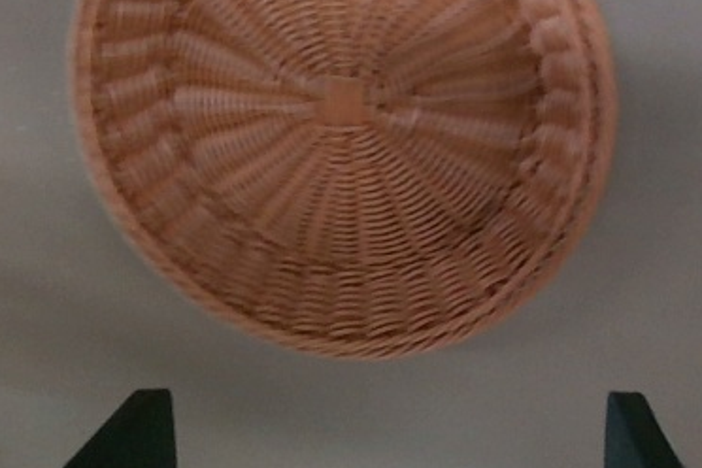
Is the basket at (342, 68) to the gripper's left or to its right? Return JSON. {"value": "left"}
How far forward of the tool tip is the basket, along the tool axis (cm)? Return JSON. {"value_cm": 27.0}
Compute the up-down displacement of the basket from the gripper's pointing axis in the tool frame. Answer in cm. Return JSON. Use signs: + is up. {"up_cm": 6.3}
